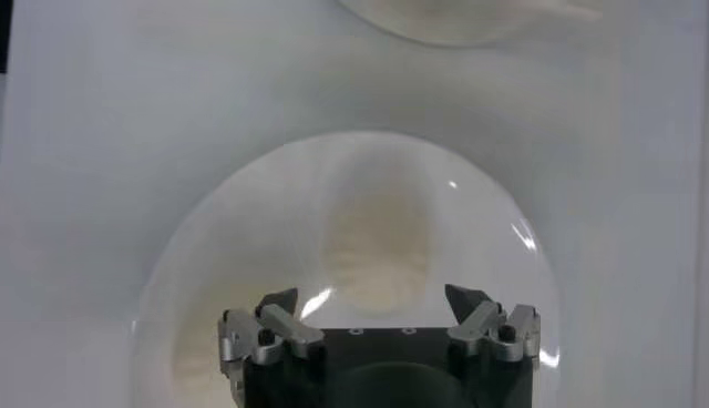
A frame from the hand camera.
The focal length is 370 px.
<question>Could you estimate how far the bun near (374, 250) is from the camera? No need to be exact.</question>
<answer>The camera is 0.27 m from the bun near (374, 250).</answer>
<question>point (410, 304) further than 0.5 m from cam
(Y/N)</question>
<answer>N.</answer>
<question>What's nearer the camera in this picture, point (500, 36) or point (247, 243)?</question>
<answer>I'd say point (247, 243).</answer>
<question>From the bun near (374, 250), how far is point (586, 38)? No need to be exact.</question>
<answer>Around 0.28 m.</answer>
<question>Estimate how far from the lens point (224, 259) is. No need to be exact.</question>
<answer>Depth: 0.24 m.</answer>
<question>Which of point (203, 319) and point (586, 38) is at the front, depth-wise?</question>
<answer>That's point (203, 319).</answer>
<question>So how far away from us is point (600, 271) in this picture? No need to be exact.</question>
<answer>About 0.33 m from the camera.</answer>
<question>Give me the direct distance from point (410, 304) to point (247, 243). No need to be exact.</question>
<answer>About 0.13 m.</answer>
